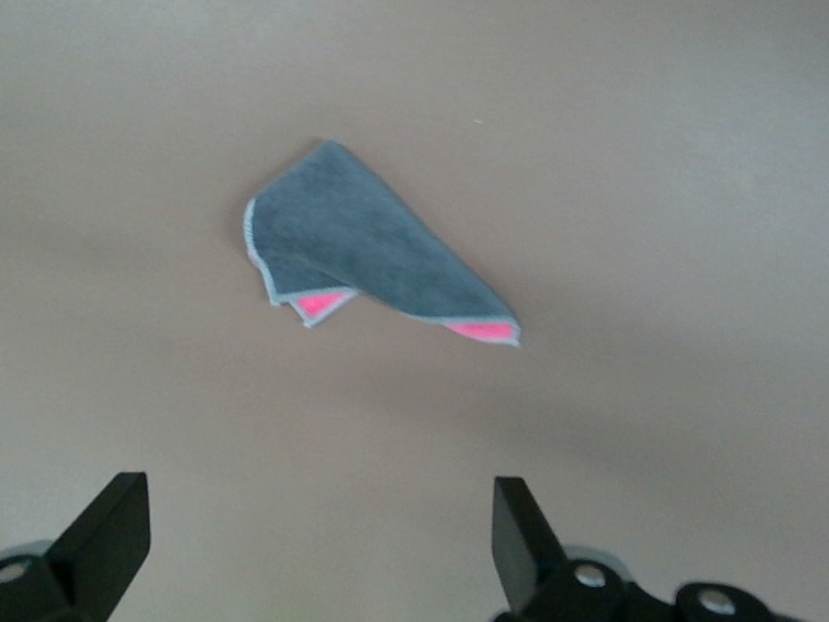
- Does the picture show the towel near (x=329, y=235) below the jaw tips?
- No.
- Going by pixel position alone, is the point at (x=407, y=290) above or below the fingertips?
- Above.
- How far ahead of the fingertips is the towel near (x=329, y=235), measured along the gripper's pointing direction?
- 305 mm.
